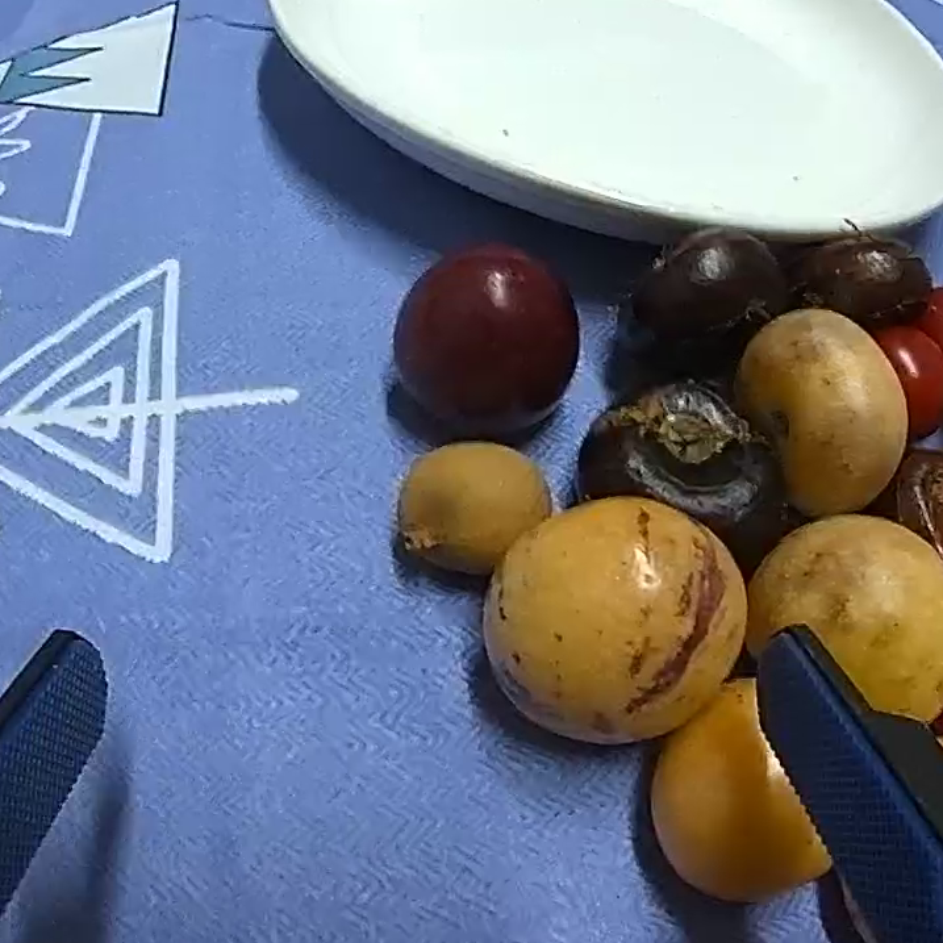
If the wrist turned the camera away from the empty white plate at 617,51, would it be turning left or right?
left
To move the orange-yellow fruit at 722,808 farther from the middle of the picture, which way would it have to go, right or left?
right
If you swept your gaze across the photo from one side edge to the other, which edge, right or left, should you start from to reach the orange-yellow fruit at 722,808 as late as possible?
left
